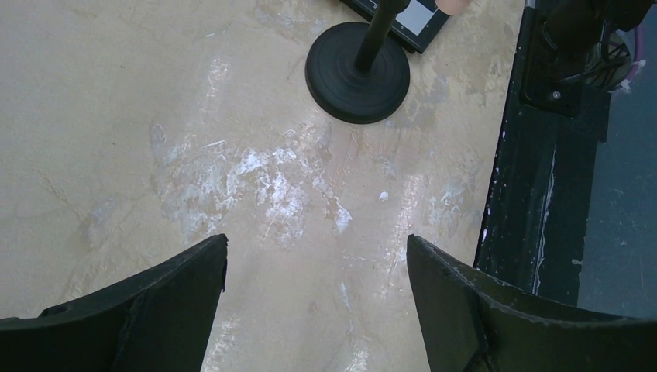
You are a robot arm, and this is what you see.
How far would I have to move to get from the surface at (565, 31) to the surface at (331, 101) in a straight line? About 27.7cm.
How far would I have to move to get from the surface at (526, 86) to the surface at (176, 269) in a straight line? About 40.5cm.
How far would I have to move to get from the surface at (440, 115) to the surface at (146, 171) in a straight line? About 29.8cm.
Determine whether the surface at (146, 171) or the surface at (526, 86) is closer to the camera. The surface at (146, 171).
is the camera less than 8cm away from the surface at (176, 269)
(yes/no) No.
